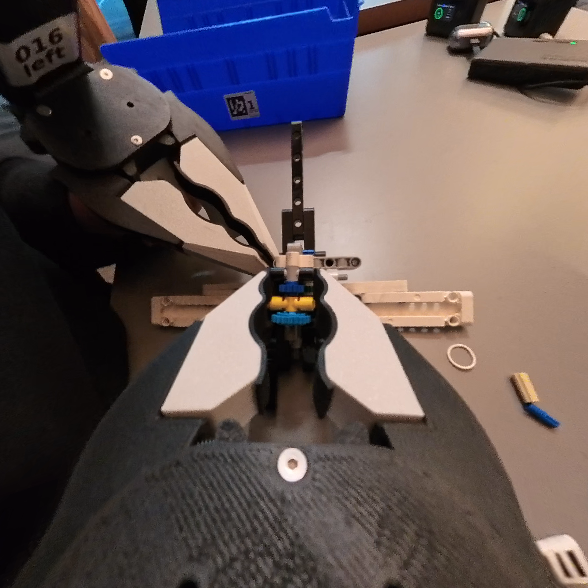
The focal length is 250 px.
(1) What depth would a depth sensor at the camera report for pixel <82, 343>?
Options: 3.1 inches | 6.4 inches
Solution: 6.4 inches
(2) Need to know the nearer one: pixel <345, 310> or pixel <218, 472>.
Options: pixel <345, 310> | pixel <218, 472>
Solution: pixel <218, 472>
(3) what depth is pixel <123, 262> at
Options: 20.6 inches | 14.1 inches | 6.6 inches | 9.7 inches
Solution: 9.7 inches
(4) Let me know the depth of pixel <236, 585>.
Options: 1.4 inches | 0.9 inches | 2.3 inches | 3.6 inches
Solution: 1.4 inches
(5) Work out how far pixel <486, 155> is from the camera's viewpoint.
Options: 17.5 inches | 10.3 inches
Solution: 10.3 inches
(6) Can you tell how far pixel <432, 193> is from the camera?
Options: 6.3 inches | 22.0 inches | 9.5 inches | 14.5 inches
Solution: 9.5 inches
(7) Tell me how far it is between pixel <345, 310> and pixel <218, 472>.
Options: 5.5 inches | 11.1 inches | 1.3 inches | 2.7 inches
Solution: 2.7 inches
